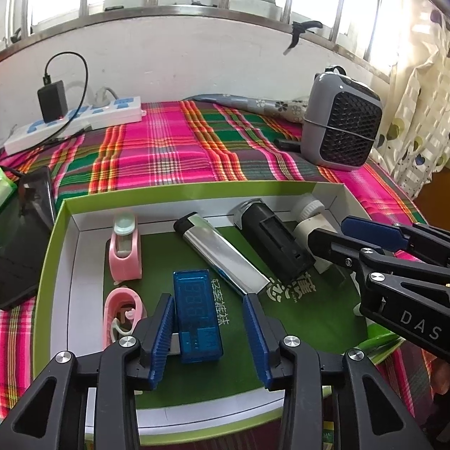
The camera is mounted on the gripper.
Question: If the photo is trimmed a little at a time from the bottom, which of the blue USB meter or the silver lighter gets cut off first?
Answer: The blue USB meter

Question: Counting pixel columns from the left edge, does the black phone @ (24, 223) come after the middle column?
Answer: No

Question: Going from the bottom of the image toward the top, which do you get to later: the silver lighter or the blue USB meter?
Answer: The silver lighter

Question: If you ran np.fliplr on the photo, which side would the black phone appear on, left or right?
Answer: Right

